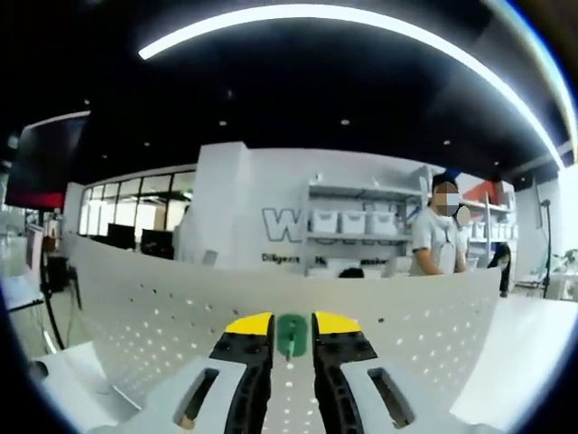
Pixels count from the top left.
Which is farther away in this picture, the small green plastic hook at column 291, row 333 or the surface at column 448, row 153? surface at column 448, row 153
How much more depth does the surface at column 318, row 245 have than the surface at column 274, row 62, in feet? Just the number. 3.8
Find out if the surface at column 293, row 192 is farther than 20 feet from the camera No.
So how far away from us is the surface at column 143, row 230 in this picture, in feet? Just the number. 9.3
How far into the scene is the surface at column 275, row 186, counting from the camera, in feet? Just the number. 9.0
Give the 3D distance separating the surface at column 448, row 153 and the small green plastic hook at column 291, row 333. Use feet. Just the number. 12.1
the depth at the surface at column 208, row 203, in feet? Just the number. 8.3
